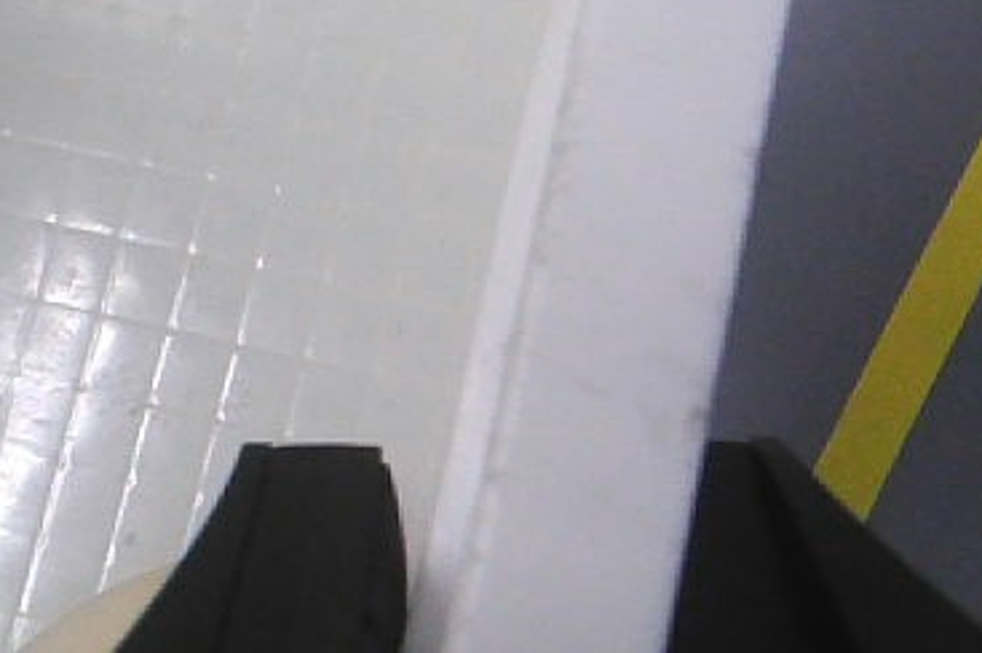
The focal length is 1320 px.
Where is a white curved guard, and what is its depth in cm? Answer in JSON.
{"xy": [547, 582], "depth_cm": 8.7}
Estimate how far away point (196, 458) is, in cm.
31.5
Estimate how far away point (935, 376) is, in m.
1.071
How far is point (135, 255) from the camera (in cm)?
32.3
